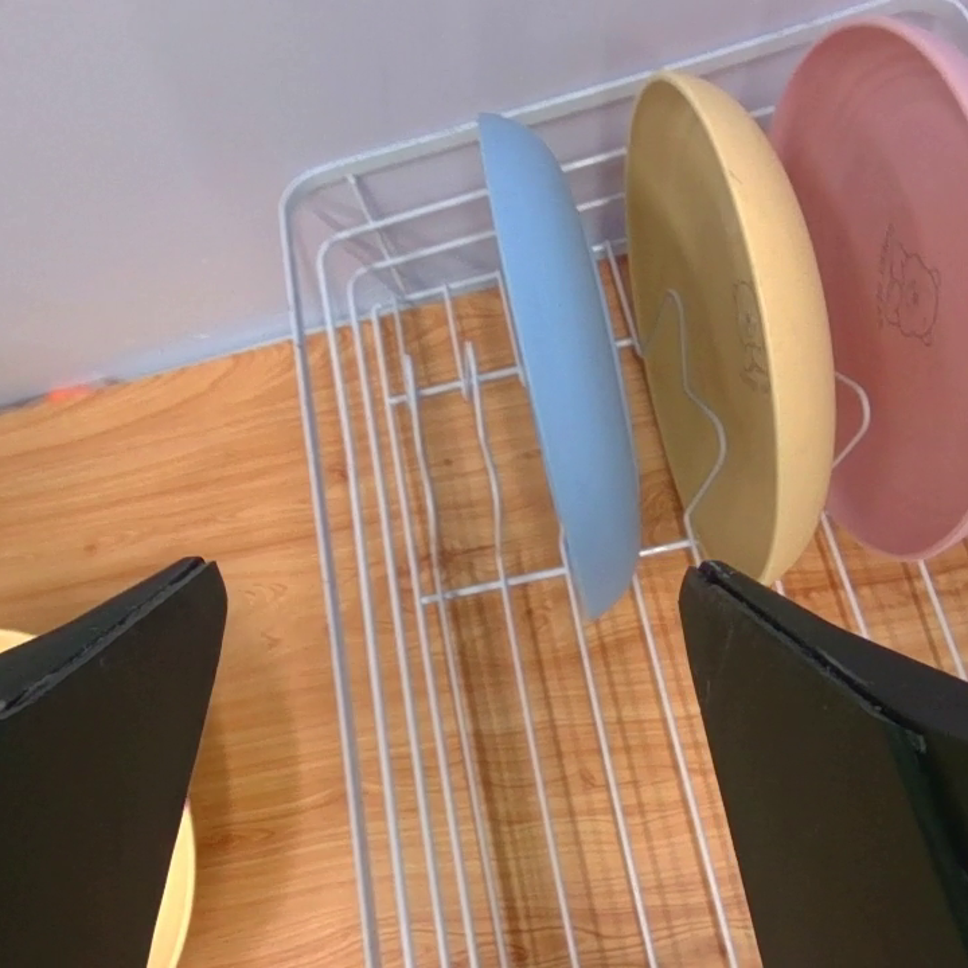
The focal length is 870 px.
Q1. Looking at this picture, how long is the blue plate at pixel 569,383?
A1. I'd say 16.3 cm.

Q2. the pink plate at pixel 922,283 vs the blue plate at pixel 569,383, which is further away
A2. I think the pink plate.

